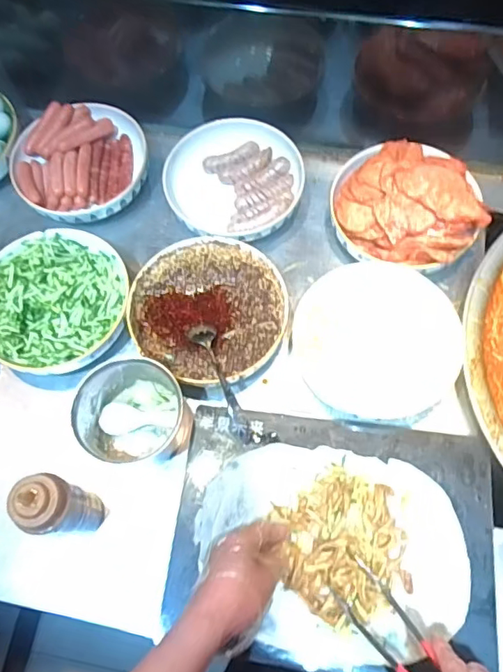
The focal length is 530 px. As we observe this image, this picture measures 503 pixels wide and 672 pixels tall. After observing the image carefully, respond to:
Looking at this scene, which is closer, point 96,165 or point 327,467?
point 327,467

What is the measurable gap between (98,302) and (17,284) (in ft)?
0.387

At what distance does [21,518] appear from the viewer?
56.1cm

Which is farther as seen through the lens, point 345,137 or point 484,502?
point 345,137

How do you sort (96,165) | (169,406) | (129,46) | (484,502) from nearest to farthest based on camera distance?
(484,502) → (169,406) → (96,165) → (129,46)

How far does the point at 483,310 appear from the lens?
76.2 centimetres

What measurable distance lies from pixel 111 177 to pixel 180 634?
2.313 ft

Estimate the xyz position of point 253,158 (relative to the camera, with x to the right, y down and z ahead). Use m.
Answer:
(0.003, -0.296, 0.891)

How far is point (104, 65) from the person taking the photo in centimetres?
100.7

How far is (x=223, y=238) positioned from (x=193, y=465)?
33.6 centimetres

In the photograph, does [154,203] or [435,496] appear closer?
[435,496]

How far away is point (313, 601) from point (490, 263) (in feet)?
1.731

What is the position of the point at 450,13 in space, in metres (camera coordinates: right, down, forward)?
(0.396, -0.642, 1.069)

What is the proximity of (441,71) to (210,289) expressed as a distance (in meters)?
0.508

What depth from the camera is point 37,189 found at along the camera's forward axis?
0.863m

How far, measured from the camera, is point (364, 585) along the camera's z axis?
0.623 m

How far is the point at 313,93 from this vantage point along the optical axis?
96.8 centimetres

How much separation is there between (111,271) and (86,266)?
0.041 meters

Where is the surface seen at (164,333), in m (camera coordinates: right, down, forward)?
(-0.128, -0.003, 0.776)

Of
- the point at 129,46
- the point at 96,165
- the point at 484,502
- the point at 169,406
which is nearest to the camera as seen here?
the point at 484,502

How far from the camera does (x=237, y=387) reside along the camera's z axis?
0.775 meters

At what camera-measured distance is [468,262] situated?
2.782 feet

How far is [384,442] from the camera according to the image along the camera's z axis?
71.5cm
